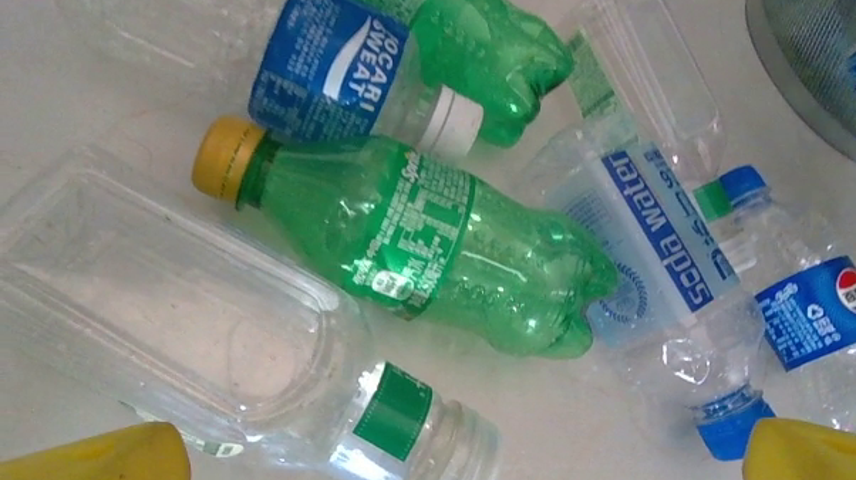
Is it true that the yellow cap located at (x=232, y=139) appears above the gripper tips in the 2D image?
yes
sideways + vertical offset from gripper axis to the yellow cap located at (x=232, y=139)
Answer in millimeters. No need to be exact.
left: 79 mm, then up: 21 mm
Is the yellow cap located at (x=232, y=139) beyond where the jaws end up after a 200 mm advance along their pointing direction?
no
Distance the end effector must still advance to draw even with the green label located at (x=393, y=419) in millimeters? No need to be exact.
about 60 mm
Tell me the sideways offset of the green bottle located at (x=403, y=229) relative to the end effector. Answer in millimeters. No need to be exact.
left: 20 mm
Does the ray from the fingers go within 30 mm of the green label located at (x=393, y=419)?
no
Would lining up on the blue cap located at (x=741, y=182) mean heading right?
yes
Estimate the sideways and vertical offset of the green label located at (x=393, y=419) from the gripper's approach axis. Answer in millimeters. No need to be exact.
left: 21 mm, then down: 50 mm
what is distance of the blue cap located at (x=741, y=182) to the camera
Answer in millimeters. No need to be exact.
about 310 mm
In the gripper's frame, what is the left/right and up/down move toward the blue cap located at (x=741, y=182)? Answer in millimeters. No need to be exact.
right: 156 mm, then down: 32 mm
